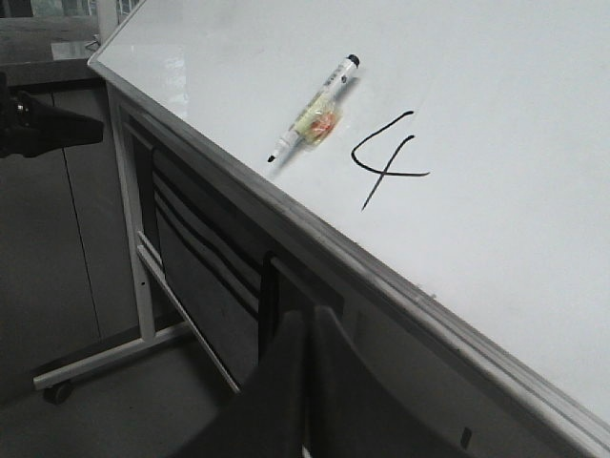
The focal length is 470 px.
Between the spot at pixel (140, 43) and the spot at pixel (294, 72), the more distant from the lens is the spot at pixel (140, 43).
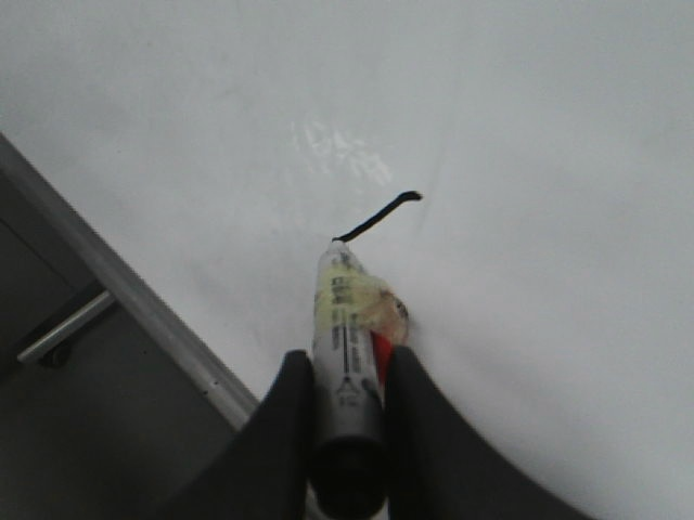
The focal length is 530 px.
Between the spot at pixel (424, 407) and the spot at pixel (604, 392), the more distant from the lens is the spot at pixel (604, 392).
